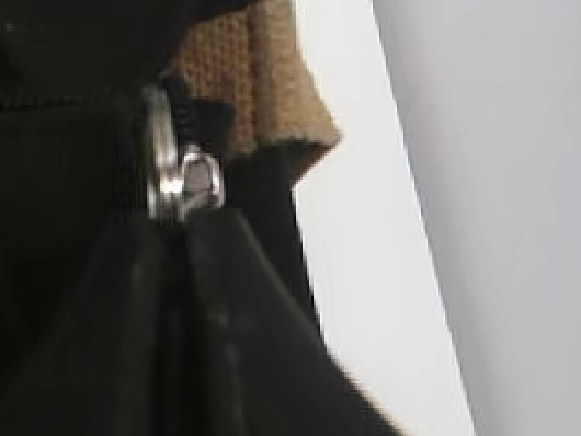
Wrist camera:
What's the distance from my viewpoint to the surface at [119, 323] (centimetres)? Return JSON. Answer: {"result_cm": 9.3}
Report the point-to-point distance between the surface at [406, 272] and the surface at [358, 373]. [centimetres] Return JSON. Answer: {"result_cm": 5.7}
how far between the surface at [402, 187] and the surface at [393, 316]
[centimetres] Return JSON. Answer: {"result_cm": 5.9}
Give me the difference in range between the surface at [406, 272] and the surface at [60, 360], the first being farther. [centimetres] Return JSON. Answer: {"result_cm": 38.3}
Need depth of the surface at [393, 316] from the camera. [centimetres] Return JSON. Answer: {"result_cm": 45.7}
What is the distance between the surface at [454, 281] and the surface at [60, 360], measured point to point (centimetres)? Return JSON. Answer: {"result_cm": 42.0}
